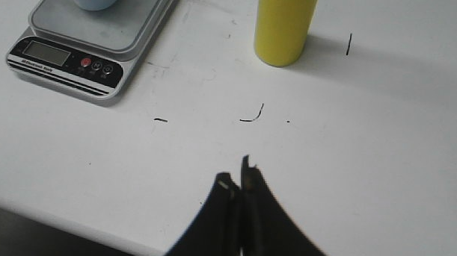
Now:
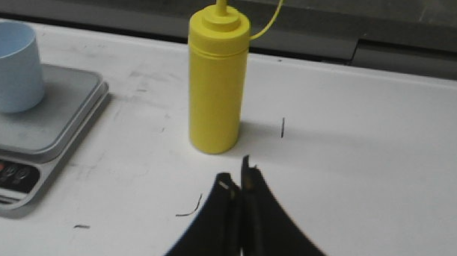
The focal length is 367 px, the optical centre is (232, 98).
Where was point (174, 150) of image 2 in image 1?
[239, 58]
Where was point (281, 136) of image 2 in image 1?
[346, 54]
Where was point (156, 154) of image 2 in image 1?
[222, 61]
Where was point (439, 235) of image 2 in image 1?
out of view
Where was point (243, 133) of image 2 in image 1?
[308, 47]
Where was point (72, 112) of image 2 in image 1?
[146, 13]
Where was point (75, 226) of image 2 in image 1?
[154, 119]
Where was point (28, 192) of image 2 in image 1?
[114, 87]
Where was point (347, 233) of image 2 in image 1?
[393, 154]
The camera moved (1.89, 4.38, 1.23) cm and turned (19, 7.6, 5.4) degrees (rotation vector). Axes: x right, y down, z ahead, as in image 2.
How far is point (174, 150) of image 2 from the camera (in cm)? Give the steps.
Same point in image 1: (239, 58)
Lens distortion: small
Without the rotation = (239, 58) rotated by (-19, -7.6, -5.4) degrees = (191, 183)
Disparity in y = 183 − 150 = 33 px
Pixels from centre = 183 − 98 = 85 px
Depth = (focal length × move down − pixels from centre × move ahead) / disparity = (367 × 4.38 − 85 × 1.23) / 33 = (1607.46 − 104.55) / 33 = 1502.91 / 33 = 45.5 cm
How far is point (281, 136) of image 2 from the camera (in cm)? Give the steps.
Same point in image 1: (346, 54)
Lens distortion: small
Without the rotation = (346, 54) rotated by (-19, -7.6, -5.4) degrees = (296, 168)
Disparity in y = 168 − 136 = 32 px
Pixels from centre = 168 − 98 = 70 px
Depth = (focal length × move down − pixels from centre × move ahead) / disparity = (367 × 4.38 − 70 × 1.23) / 32 = (1607.46 − 86.1) / 32 = 1521.36 / 32 = 47.5 cm
